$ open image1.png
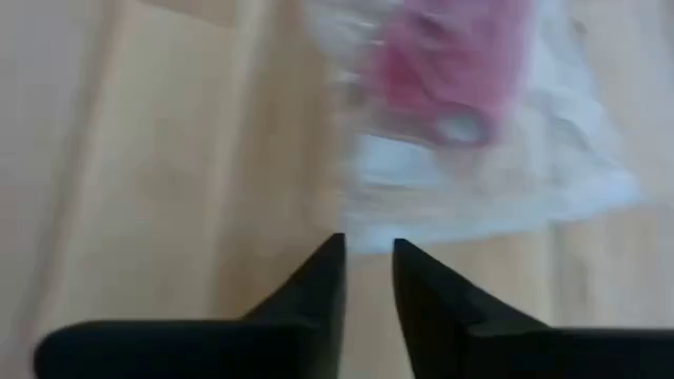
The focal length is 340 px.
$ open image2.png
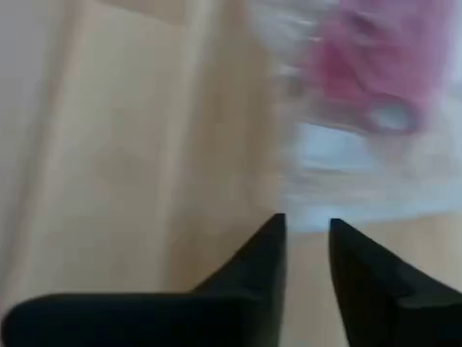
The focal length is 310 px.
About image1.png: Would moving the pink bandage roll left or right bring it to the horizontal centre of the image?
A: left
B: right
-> A: left
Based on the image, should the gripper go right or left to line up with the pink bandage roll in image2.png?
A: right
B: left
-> A: right
